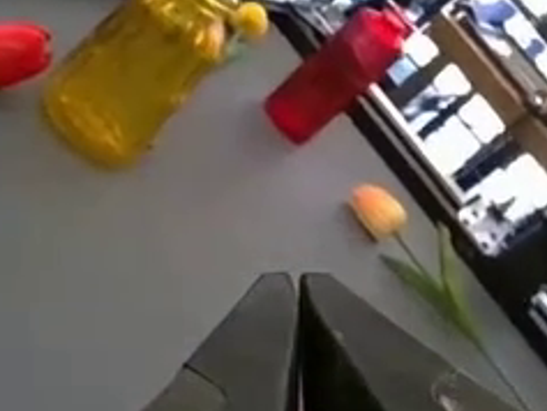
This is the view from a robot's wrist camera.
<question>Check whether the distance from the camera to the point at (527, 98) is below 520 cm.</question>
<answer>Yes.</answer>
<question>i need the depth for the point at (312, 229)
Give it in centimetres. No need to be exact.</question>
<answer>Approx. 54 cm.</answer>
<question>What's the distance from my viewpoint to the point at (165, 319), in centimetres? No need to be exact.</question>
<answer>Approx. 36 cm.</answer>
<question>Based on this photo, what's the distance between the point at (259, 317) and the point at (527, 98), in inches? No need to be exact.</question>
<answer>Approx. 85 in.</answer>
